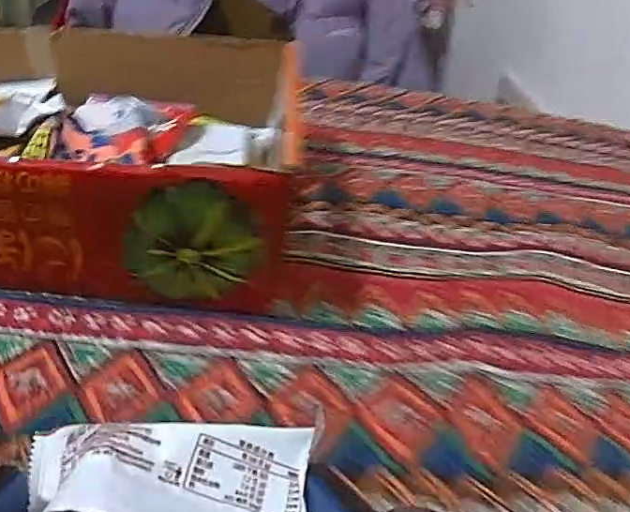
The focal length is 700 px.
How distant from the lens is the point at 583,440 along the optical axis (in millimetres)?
265

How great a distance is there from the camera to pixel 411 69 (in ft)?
3.94

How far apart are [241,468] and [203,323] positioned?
171mm

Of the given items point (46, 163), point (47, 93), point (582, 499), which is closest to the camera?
point (582, 499)

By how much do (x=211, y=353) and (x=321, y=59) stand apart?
949 millimetres

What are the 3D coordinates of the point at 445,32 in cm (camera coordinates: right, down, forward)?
(40.5, -65.6, 197.2)

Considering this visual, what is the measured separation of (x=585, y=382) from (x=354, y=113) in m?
0.34

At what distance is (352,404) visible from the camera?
0.27 metres

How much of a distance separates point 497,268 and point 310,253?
0.10 meters

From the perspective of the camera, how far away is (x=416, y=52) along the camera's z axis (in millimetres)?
1204

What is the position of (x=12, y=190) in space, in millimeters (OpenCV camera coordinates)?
(-123, -28, 267)

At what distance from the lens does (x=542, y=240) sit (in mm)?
414

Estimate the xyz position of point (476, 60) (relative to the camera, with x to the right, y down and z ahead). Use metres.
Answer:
(0.424, -0.494, 1.700)

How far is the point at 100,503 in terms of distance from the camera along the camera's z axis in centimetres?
11.3

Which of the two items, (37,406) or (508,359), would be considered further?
(508,359)

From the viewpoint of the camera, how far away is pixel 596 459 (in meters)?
0.26

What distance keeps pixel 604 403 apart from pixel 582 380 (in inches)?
0.65

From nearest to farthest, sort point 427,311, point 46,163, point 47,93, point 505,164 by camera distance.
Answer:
point 46,163 → point 427,311 → point 47,93 → point 505,164

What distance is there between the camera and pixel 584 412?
281 millimetres

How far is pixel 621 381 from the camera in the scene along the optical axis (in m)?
0.30

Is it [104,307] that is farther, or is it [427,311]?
[427,311]

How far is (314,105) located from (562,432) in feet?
1.24

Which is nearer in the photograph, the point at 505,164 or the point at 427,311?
the point at 427,311
